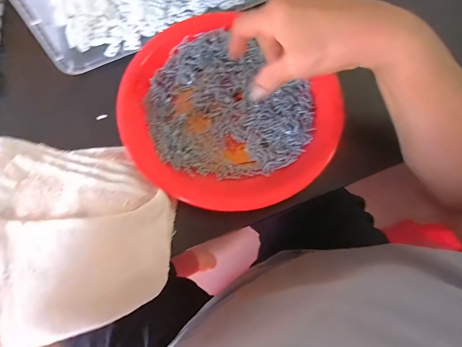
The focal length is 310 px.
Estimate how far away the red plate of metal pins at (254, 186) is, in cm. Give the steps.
Edge pixels: (115, 110), (343, 110)
Actual span ≈ 24.4 cm
Span in pixels = 343 - 115 = 228 px
Depth = focal length * actual span / span in pixels = 310 * 24.4 / 228 = 33.2 cm
